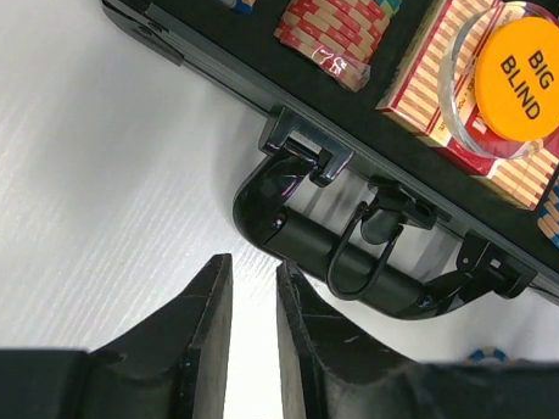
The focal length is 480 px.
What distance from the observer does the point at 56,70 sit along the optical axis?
0.202m

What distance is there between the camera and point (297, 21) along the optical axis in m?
0.175

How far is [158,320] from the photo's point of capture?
0.092m

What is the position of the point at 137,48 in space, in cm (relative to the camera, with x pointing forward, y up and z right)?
(21.2, 7.3, -6.5)

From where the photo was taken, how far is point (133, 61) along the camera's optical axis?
0.212 meters

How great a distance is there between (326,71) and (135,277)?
0.426 feet

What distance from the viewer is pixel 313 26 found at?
173mm

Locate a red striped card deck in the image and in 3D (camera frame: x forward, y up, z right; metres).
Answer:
[434, 65], at (0.194, 0.058, 0.062)

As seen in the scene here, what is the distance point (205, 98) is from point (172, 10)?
6.1cm

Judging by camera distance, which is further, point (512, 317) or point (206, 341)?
point (512, 317)

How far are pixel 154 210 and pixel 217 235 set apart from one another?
0.111ft

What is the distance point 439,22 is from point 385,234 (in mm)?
97

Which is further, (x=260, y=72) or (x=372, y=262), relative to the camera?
(x=372, y=262)

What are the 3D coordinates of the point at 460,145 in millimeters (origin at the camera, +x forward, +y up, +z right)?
(204, 27, 76)

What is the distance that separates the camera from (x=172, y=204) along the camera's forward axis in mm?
227

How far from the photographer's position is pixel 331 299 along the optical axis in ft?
0.864

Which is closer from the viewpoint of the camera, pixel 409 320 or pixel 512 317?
pixel 409 320

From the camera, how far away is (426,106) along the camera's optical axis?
0.643 feet
